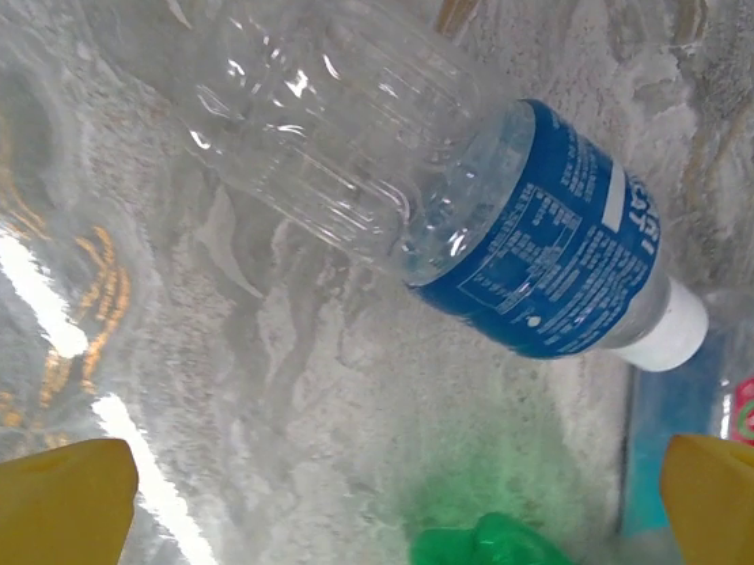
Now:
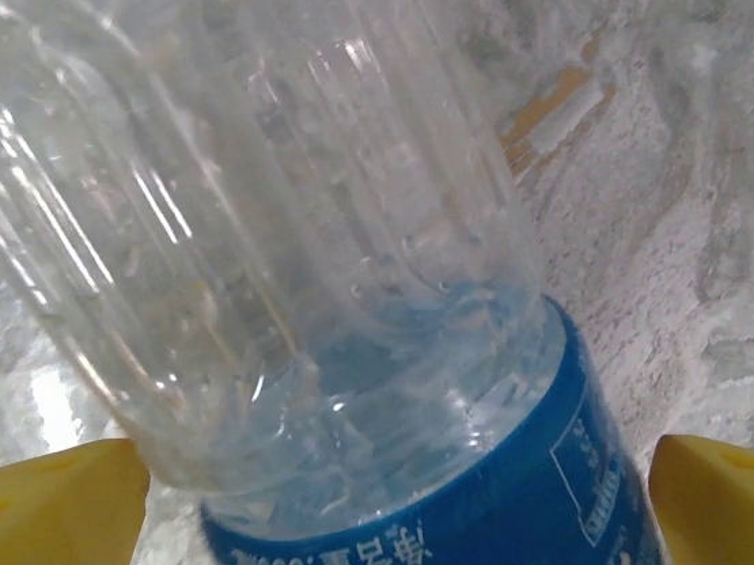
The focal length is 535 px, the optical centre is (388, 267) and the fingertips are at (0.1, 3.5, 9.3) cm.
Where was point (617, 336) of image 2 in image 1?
[572, 100]
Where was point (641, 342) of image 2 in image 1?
[590, 100]
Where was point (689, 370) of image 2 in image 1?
[628, 112]
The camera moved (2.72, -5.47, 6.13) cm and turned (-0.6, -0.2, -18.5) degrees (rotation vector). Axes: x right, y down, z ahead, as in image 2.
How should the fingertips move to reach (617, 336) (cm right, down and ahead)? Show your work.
Same point in image 1: (572, 100)
Lens distortion: small
With the camera's turn undone = (572, 100) rotated by (0.6, 0.2, 18.5) degrees = (619, 161)
Shift in y = 161 - 336 = -175 px
Pixels from centre = 161 - 267 = -106 px
Depth = (focal length * move down - pixels from centre * move ahead) / shift = (535 * (-5.47) - (-106) * 6.13) / (-175) = (-2926.45 - (-649.78)) / (-175) = -2276.67 / (-175) = 13.0 cm
Right of the camera = (x - centre x) * depth / focal length = (617 - 388) * 13.0 / 535 = 5.6 cm
Down from the camera = (y - centre y) * depth / focal length = (336 - 267) * 13.0 / 535 = 1.7 cm
Offset = (right, down, depth) - fingertips = (5.6, 1.7, 13.0) - (0.1, 3.5, 9.3) = (5.5, -1.8, 3.7) cm
Between the fingers? no
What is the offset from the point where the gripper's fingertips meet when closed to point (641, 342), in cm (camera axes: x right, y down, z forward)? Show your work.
Same point in image 1: (590, 100)
Lens distortion: small
With the camera's turn undone = (590, 100) rotated by (0.6, 0.2, 18.5) degrees = (636, 167)
Shift in y = 167 - 342 = -175 px
Pixels from centre = 167 - 267 = -100 px
Depth = (focal length * move down - pixels from centre * move ahead) / shift = (535 * (-5.47) - (-100) * 6.13) / (-175) = (-2926.45 - (-613)) / (-175) = -2313.45 / (-175) = 13.2 cm
Right of the camera = (x - centre x) * depth / focal length = (641 - 388) * 13.2 / 535 = 6.2 cm
Down from the camera = (y - centre y) * depth / focal length = (342 - 267) * 13.2 / 535 = 1.9 cm
Offset = (right, down, depth) - fingertips = (6.2, 1.9, 13.2) - (0.1, 3.5, 9.3) = (6.1, -1.6, 3.9) cm
Between the fingers? no
